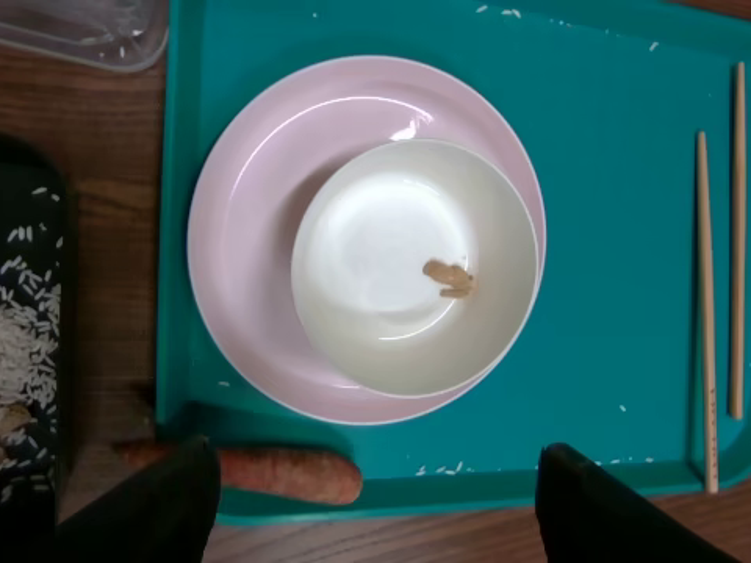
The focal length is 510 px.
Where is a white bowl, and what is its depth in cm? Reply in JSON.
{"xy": [418, 204], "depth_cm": 27.2}
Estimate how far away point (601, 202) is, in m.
0.311
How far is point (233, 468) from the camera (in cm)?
24.7
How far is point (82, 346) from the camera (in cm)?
25.0
